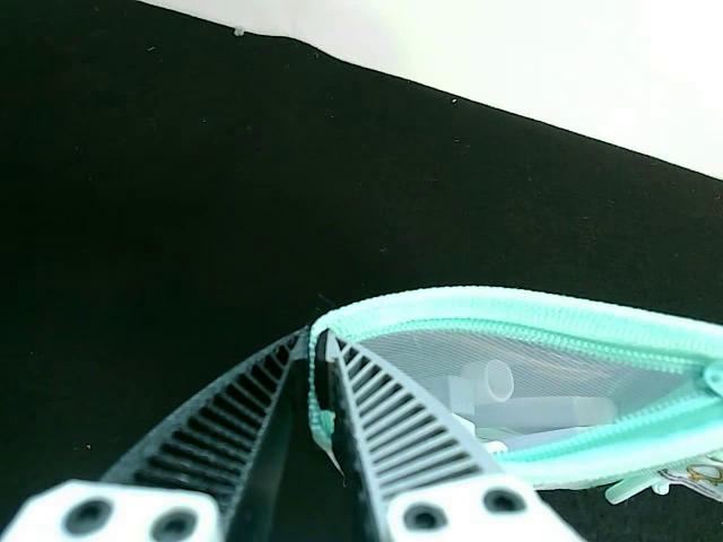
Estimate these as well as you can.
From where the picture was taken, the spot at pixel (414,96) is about 28.7 cm away.
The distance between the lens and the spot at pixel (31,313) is 25.7 cm.
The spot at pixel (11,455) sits 24.5 cm from the camera.
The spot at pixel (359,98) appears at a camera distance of 28.5 cm.
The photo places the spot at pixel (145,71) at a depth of 27.6 cm.
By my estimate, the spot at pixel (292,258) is 27.1 cm from the camera.
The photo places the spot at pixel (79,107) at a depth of 27.1 cm.
